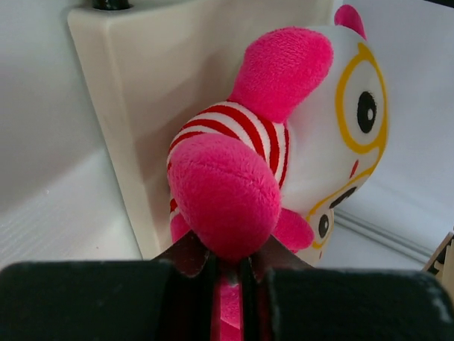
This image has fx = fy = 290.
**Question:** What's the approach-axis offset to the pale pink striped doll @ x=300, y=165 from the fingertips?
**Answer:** 1.2 centimeters

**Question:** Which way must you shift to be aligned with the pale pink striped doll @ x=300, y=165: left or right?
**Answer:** right

